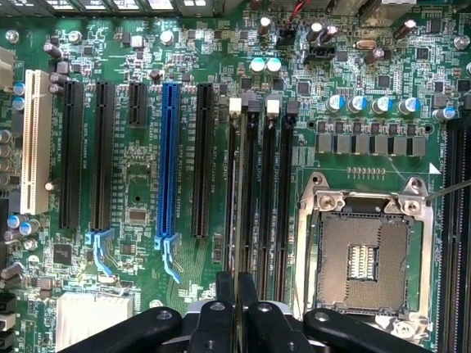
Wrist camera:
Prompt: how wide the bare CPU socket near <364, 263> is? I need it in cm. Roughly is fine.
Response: 5 centimetres

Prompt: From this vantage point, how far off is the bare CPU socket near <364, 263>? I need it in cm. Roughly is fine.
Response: 19 centimetres

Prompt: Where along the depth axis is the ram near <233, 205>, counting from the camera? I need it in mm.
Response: 193 millimetres

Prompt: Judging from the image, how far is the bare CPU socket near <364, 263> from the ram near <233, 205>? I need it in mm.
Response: 83 millimetres

